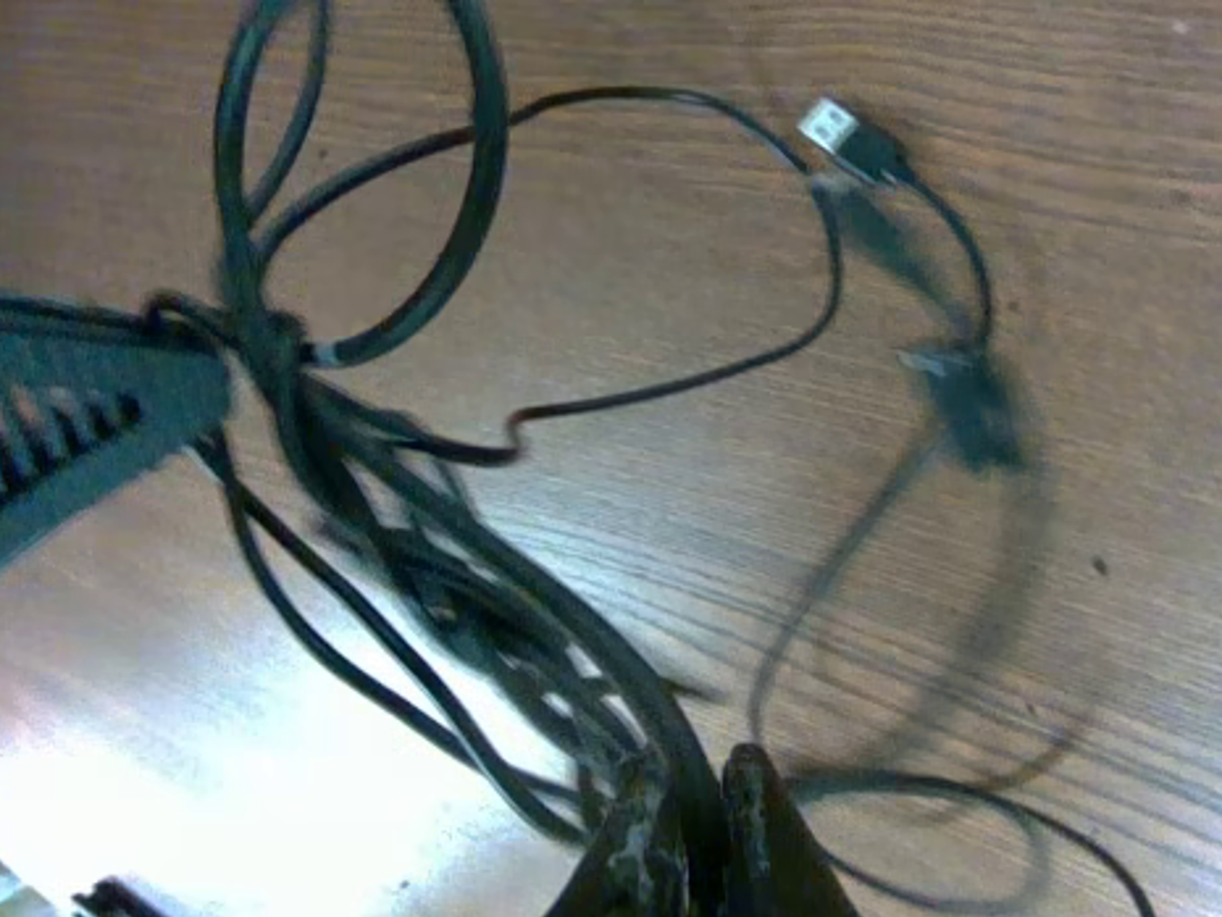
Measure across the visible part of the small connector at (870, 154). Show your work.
Actual size ≈ 3.6 cm
Opposite edges: (806, 116), (906, 175)
Size in the image = sqrt((906 - 806)^2 + (175 - 116)^2) = 116 px
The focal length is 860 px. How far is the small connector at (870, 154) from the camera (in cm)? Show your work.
Depth = focal length * actual size / size in the image = 860 * 3.6 / 116 = 26.7 cm
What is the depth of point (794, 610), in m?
0.29
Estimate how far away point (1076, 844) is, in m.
0.26
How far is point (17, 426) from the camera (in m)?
0.14
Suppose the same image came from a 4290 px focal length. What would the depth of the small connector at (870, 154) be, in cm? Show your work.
Depth = focal length * actual size / size in the image = 4290 * 3.6 / 116 = 133.1 cm
